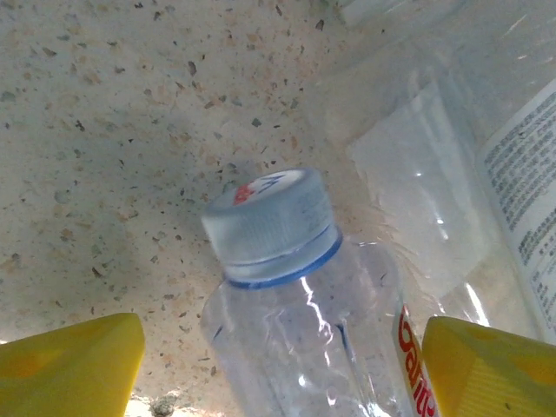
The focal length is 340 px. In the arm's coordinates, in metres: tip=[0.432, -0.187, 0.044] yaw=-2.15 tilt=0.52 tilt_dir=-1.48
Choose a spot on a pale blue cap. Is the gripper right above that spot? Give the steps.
Pale blue cap: at (278, 261)
Going straight down, the gripper lands at: (248, 291)
Offset right in the picture ≈ -0.007 m (measured parallel to the ground, though from here the point appears right of the landing spot)
Offset up in the picture ≈ 0.025 m
Picture right, in the arm's axes = (cos(yaw), sin(yaw)) = (cos(-2.15), sin(-2.15)) = (-0.547, -0.837)
Picture up, in the arm's axes = (-sin(yaw), cos(yaw)) = (0.837, -0.547)
Move = offset right * picture right + offset up * picture up = -0.007 * (-0.547, -0.837) + 0.025 * (0.837, -0.547) = (0.025, -0.008) m
New position = tip + move = (0.432, -0.187) + (0.025, -0.008) = (0.457, -0.195) m
Distance to move = sqrt(0.025^2 + (-0.008)^2) = 0.026 m
Lined up (within 0.02 m)? 0.026 >= 0.02, so no
